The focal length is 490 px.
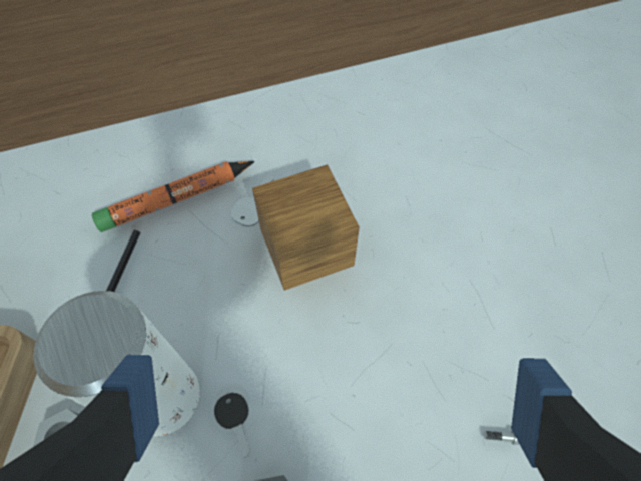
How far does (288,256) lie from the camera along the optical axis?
13.60 inches

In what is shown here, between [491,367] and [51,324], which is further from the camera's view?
[491,367]

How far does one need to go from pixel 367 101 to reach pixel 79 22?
6.101 ft

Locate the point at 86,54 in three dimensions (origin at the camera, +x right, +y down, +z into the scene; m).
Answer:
(-0.869, -0.690, 1.812)

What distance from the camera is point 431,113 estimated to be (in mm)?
487

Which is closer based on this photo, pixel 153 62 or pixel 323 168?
pixel 323 168

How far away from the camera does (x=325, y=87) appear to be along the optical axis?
504 millimetres

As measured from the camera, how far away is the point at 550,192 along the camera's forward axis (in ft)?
1.441

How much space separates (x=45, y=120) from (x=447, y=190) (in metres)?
1.638

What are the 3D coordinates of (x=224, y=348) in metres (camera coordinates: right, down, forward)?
(-0.072, 0.081, 0.368)

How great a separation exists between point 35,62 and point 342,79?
173.6cm

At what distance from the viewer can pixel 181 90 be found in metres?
1.720

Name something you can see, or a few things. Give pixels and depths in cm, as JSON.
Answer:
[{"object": "bolt", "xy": [501, 436], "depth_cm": 33.1}, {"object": "cube", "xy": [306, 225], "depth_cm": 35.0}, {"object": "hex key", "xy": [123, 261], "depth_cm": 39.7}, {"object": "marker", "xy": [167, 194], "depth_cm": 41.7}, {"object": "can", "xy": [99, 347], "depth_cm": 23.2}]

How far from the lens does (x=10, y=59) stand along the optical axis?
70.78 inches

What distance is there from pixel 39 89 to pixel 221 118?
5.192 feet

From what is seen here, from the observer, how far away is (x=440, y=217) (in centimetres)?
42.6

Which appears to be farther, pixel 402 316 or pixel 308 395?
pixel 402 316

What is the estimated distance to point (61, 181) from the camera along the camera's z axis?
0.445m
